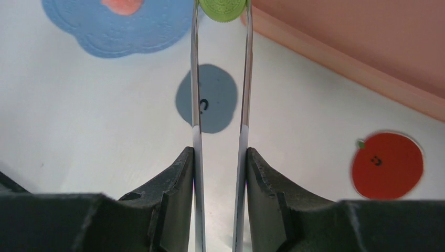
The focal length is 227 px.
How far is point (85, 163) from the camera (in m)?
0.331
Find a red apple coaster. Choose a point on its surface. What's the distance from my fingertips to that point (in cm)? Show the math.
Where the fingertips would meet: pixel (221, 151), depth ≈ 14.9 cm
Red apple coaster: pixel (387, 164), depth ≈ 27.0 cm
Forward = object depth - fingertip depth = 27.0 - 14.9 = 12.1 cm
Right of the fingertips ≈ 19.9 cm
Down from the fingertips ≈ 3.0 cm
Straight-line distance = sqrt(forward^2 + right^2 + down^2) = sqrt(12.1^2 + 19.9^2 + 3.0^2) = 23.5 cm
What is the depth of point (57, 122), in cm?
33.5
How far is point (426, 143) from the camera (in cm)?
26.5
